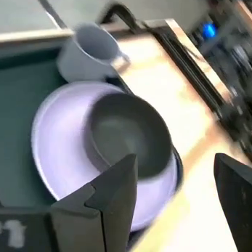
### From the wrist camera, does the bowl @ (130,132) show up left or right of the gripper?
My answer: left.

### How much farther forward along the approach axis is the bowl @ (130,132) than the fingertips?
About 29.2 cm.

